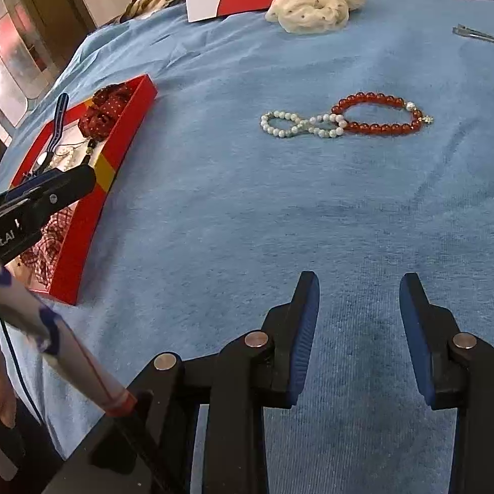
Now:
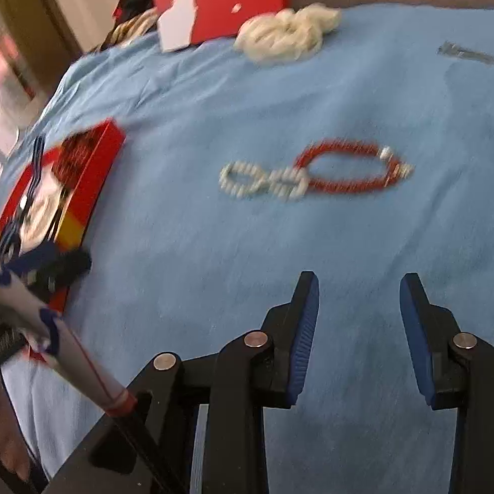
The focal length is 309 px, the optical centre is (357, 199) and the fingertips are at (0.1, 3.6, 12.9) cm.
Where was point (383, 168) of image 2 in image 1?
[408, 117]
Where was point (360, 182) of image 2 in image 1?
[390, 126]
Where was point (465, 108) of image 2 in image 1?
[477, 78]
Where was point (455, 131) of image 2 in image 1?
[468, 94]
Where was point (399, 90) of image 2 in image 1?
[419, 60]
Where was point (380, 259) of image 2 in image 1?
[407, 184]
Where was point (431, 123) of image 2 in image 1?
[448, 87]
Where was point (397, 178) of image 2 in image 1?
[420, 124]
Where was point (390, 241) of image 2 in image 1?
[416, 172]
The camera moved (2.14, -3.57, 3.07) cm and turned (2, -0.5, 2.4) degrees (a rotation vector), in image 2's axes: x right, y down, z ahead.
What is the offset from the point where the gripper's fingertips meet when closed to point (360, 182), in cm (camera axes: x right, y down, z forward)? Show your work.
In image 1: (390, 126)
Lens distortion: small
Without the rotation = (390, 126) rotated by (-2, 0.5, -2.4) degrees = (390, 136)
Disparity in y = 136 − 182 = -46 px
Pixels from centre = 136 − 199 = -63 px
Depth = (focal length × move down − pixels from centre × move ahead) / disparity = (309 × (-3.57) − (-63) × 3.07) / (-46) = (-1103.13 − (-193.41)) / (-46) = -909.72 / (-46) = 19.8 cm
Right of the camera = (x − centre x) × depth / focal length = (360 − 357) × 19.8 / 309 = 0.2 cm
Down from the camera = (y − centre y) × depth / focal length = (182 − 199) × 19.8 / 309 = -1.1 cm
Offset = (right, down, depth) − fingertips = (0.2, -1.1, 19.8) − (0.1, 3.6, 12.9) = (0.1, -4.7, 6.9) cm
Is that point where the fingertips would close? no
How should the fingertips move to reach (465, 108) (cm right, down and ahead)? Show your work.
In image 1: (477, 78)
Lens distortion: too large to triangulate
Estimated depth ≈ 22.0 cm
Right of the camera ≈ 8.3 cm
Down from the camera ≈ -7.0 cm
Offset = (right, down, depth) − fingertips = (8.3, -7.0, 22.0) − (0.1, 3.6, 12.9) = (8.2, -10.6, 9.1) cm
Is that point where the fingertips would close? no
